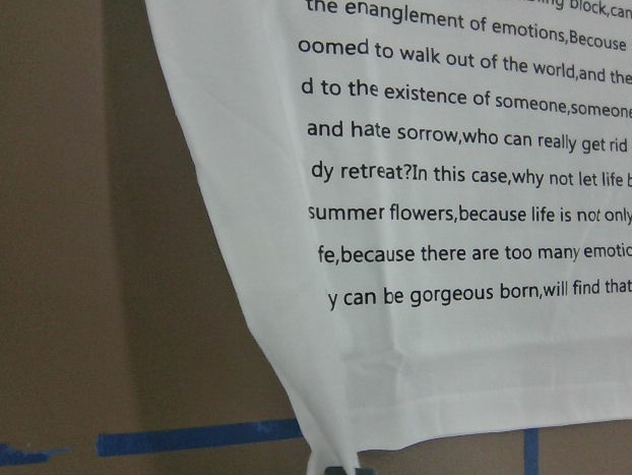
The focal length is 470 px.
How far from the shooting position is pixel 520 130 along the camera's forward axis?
26.9cm

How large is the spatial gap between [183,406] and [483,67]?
0.786 ft

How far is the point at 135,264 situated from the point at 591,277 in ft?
0.839

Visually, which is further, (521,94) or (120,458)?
(521,94)

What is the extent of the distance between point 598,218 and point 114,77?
0.279 meters

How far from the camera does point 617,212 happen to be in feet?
0.936

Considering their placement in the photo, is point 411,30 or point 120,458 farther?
point 411,30

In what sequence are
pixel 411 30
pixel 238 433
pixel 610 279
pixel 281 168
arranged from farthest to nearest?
pixel 610 279 → pixel 411 30 → pixel 238 433 → pixel 281 168

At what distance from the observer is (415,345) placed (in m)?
0.250

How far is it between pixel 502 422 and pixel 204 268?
186 mm

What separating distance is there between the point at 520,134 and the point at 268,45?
0.149 m

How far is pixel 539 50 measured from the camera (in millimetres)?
274

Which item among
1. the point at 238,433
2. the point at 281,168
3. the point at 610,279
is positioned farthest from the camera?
the point at 610,279

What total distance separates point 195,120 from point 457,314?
168mm

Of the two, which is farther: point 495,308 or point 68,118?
point 495,308

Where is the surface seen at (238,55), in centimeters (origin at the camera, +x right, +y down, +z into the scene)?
(-3.6, -8.3, 21.7)

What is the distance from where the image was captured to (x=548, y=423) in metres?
0.272

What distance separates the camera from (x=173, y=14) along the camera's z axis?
213 mm

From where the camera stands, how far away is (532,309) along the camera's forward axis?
0.269 meters

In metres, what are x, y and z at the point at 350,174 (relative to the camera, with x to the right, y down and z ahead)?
(0.018, -0.033, 0.245)

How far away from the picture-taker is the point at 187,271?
0.758ft

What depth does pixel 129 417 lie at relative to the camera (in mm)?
222

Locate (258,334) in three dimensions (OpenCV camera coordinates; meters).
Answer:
(-0.022, 0.038, 0.185)
